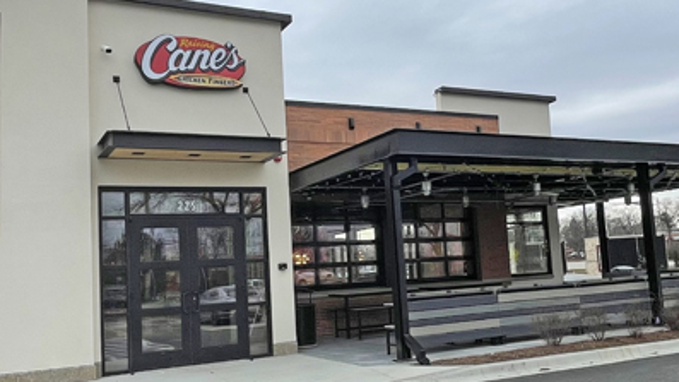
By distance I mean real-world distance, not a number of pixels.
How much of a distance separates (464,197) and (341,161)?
19.5 feet

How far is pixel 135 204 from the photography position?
12.4 metres

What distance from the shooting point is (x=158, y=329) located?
12214 mm

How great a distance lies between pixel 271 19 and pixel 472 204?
8.08 meters

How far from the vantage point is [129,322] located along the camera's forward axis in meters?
12.0

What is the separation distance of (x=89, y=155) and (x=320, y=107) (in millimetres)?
6195

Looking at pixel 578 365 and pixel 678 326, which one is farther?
pixel 678 326

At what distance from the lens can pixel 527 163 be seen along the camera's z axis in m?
13.4

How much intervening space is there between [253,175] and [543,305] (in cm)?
620

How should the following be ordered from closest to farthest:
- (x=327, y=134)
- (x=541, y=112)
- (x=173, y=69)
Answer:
(x=173, y=69) < (x=327, y=134) < (x=541, y=112)

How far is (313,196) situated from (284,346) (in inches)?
165

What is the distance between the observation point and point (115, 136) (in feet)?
37.5

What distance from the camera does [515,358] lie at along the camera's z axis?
1107 cm

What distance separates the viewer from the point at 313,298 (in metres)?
16.1

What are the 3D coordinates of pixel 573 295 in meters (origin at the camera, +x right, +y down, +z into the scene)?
(4.73, 2.11, 13.53)

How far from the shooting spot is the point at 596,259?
53717mm

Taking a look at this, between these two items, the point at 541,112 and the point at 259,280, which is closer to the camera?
the point at 259,280

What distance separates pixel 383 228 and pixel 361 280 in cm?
153

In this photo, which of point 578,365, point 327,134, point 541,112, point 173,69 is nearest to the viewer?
point 578,365

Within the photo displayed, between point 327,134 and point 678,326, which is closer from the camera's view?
point 678,326

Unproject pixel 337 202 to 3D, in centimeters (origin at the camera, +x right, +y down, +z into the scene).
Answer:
(-3, 29, 1674)

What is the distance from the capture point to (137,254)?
12.3 m

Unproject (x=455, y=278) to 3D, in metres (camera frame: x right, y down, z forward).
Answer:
(3.24, 2.42, 18.81)
